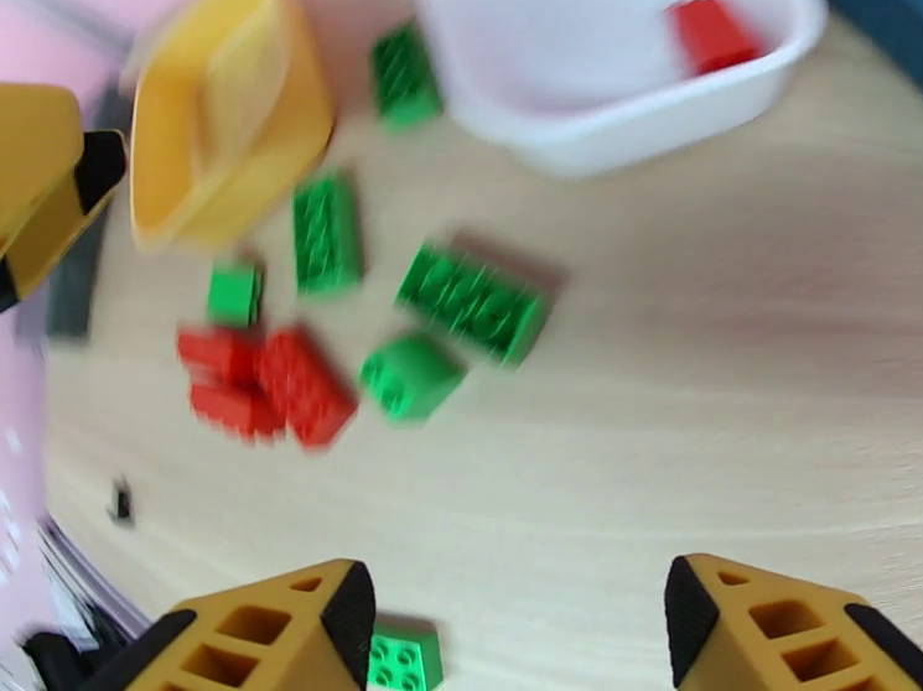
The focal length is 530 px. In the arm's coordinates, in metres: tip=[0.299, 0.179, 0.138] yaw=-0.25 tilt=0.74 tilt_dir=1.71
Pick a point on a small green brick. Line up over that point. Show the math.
Small green brick: pixel (405, 658)
Spot straight below the gripper: (617, 500)
Gap right in the picture ≈ -0.100 m
Gap up in the picture ≈ -0.086 m
Picture right, in the arm's axes = (cos(yaw), sin(yaw)) = (cos(-0.25), sin(-0.25)) = (0.969, -0.247)
Picture up, in the arm's axes = (-sin(yaw), cos(yaw)) = (0.247, 0.969)
Move = gap right · picture right + gap up · picture up = -0.100 · (0.969, -0.247) + (-0.086) · (0.247, 0.969) = (-0.118, -0.059) m
Target = tip + move = (0.299, 0.179) + (-0.118, -0.059) = (0.181, 0.120) m
Length of the move = √((-0.118)² + (-0.059)²) = 0.132 m
Lined up before moving (within 0.02 m)? 0.132 ≥ 0.02, so no
